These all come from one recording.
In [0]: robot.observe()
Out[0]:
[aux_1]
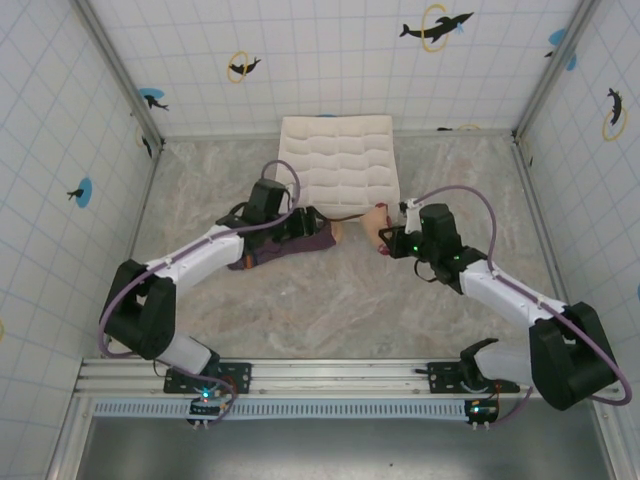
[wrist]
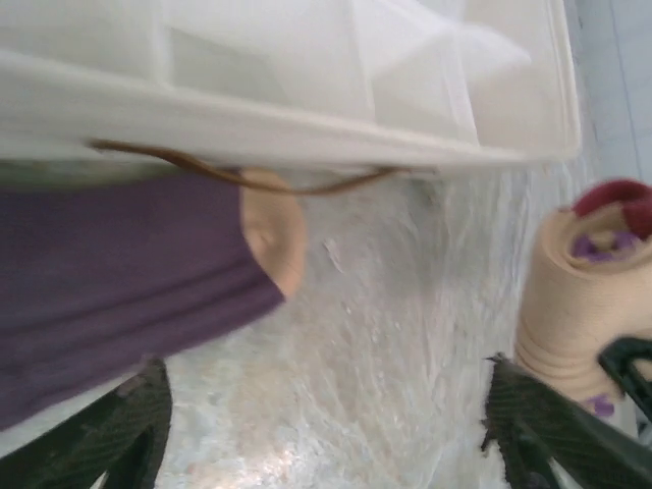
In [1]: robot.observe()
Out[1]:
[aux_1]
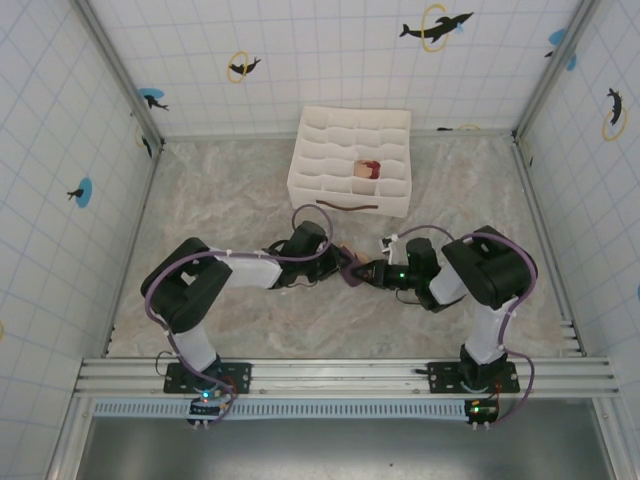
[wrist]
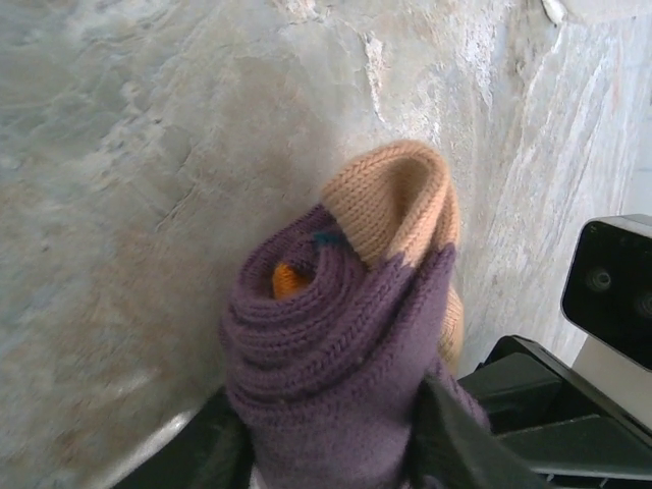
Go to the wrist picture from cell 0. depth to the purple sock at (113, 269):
171 millimeters
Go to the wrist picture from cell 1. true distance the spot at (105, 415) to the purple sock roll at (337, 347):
52 millimeters
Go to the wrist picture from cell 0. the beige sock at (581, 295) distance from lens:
158 millimeters
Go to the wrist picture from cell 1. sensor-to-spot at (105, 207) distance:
76 millimeters
